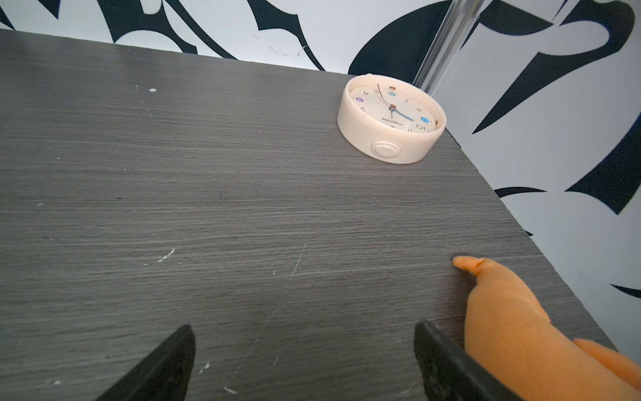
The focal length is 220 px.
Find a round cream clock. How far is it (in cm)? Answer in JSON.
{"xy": [390, 117], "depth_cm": 26.6}
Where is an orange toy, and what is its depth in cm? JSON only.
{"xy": [548, 368], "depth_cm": 10.7}
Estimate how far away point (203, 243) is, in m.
0.165
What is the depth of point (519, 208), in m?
0.301
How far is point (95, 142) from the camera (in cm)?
20.8
